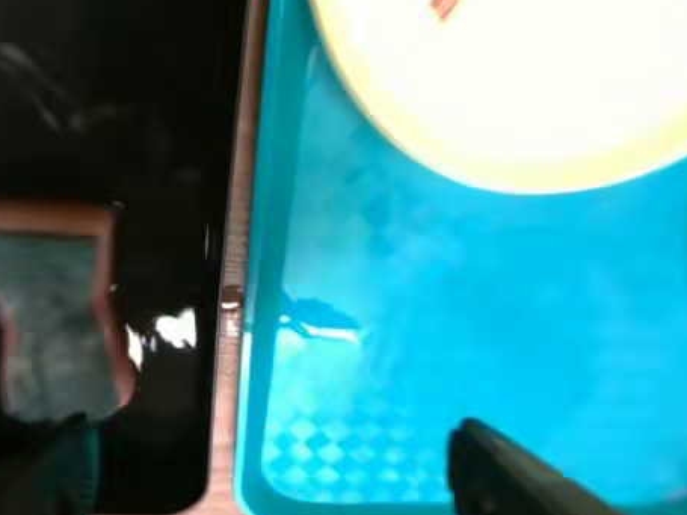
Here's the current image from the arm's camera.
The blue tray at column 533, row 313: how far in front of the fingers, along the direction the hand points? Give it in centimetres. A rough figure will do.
13 centimetres
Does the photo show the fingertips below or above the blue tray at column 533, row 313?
below
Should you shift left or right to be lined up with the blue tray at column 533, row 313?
right
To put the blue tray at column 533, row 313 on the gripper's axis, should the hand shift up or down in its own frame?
down
